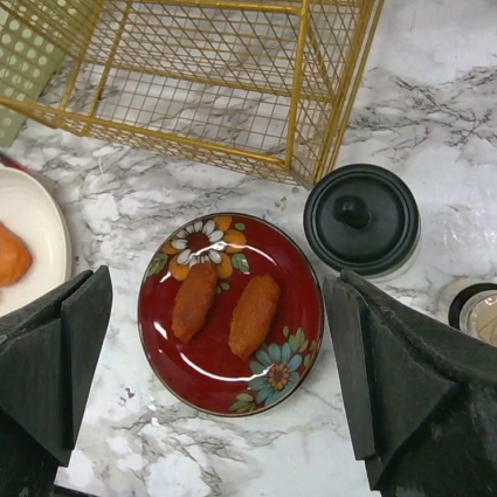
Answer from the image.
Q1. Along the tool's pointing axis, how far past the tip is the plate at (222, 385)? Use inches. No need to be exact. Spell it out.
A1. Two inches.

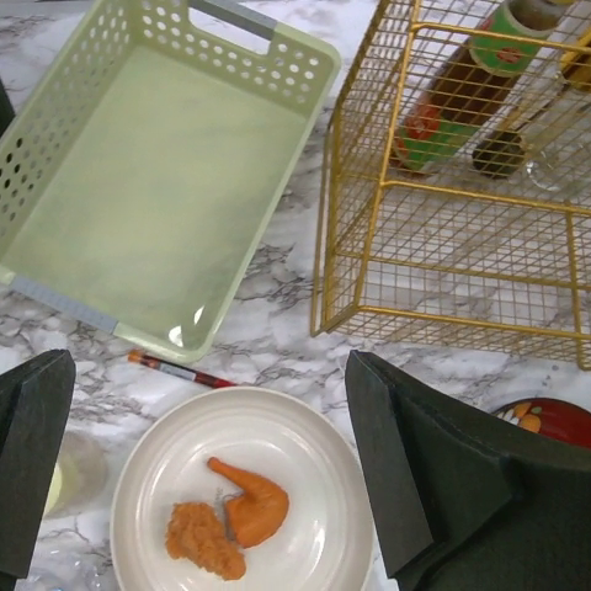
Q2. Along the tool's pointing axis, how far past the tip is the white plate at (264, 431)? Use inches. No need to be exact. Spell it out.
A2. Four inches.

